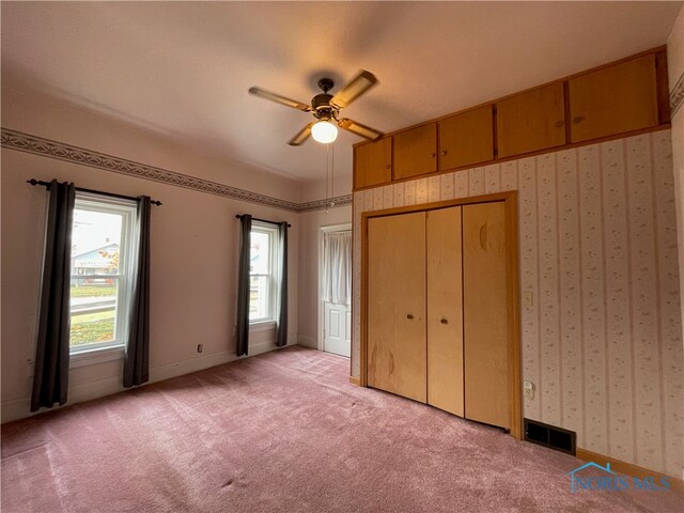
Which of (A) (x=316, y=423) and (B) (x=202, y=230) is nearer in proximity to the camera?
(A) (x=316, y=423)

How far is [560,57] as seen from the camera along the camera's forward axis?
2072 mm

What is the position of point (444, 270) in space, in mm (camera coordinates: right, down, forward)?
(977, 138, 2799)

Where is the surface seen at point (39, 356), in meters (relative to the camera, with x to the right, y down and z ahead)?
(-2.65, 0.87, 2.56)

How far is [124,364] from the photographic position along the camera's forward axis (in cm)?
313

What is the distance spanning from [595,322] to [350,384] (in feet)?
7.82

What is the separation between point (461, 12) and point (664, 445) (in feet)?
9.78

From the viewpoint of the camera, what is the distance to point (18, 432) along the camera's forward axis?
2.33 meters

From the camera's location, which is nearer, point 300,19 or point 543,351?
point 300,19

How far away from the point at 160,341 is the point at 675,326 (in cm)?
458

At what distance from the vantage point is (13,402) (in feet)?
8.22

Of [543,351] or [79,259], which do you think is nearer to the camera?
[543,351]

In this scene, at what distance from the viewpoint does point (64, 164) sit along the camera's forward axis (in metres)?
2.82

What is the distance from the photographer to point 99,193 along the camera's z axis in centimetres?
298

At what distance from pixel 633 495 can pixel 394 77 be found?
10.6 ft

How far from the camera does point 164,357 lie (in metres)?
3.48

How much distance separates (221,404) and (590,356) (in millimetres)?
3148

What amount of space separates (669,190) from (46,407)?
16.9 feet

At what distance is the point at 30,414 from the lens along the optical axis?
2.57m

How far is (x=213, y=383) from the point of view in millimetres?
3383

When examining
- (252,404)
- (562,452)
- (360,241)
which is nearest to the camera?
(562,452)

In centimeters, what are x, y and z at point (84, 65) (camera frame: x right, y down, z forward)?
(-197, -146, 224)

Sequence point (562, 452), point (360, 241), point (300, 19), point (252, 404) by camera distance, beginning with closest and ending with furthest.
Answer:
point (300, 19) → point (562, 452) → point (252, 404) → point (360, 241)
